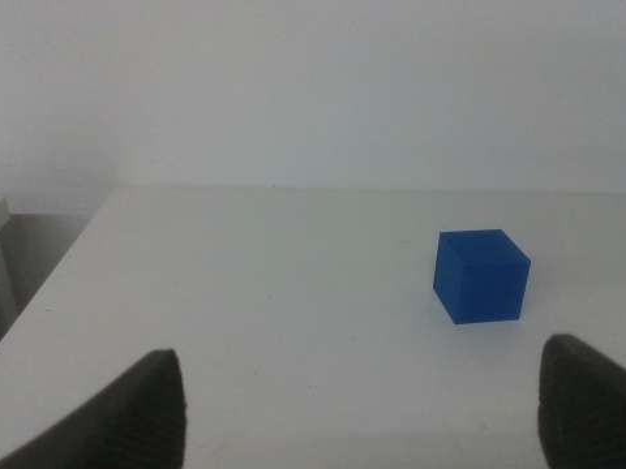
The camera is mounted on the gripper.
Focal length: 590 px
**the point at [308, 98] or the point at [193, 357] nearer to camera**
the point at [193, 357]

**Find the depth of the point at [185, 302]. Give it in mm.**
470 mm

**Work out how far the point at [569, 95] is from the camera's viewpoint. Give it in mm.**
614 mm

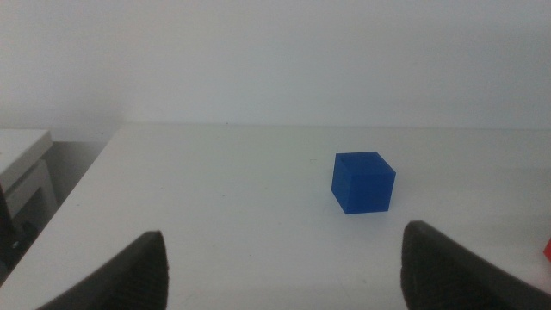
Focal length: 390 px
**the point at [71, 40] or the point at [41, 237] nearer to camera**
the point at [41, 237]

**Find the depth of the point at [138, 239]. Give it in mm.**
108 mm

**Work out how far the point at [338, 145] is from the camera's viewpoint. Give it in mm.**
615 mm

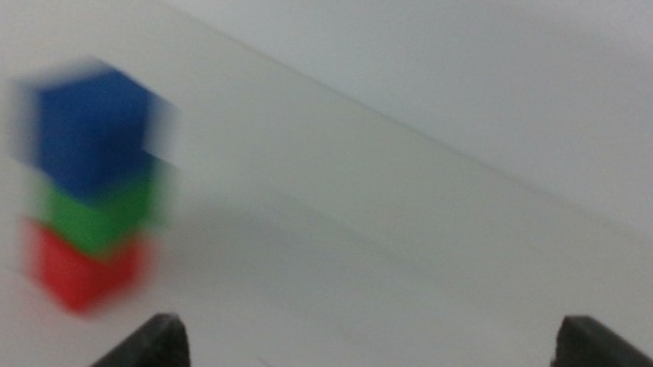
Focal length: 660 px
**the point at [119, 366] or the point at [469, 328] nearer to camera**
the point at [119, 366]

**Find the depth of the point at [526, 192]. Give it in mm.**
620 mm

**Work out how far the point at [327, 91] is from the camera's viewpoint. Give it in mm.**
660 mm

